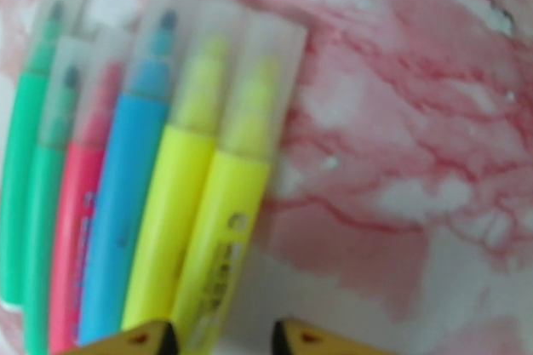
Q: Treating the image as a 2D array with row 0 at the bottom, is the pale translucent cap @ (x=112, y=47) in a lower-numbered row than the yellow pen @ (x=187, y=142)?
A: no
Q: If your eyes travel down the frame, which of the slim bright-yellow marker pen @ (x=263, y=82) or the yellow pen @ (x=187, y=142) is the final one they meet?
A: the yellow pen
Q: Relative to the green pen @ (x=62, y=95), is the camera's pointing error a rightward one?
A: yes
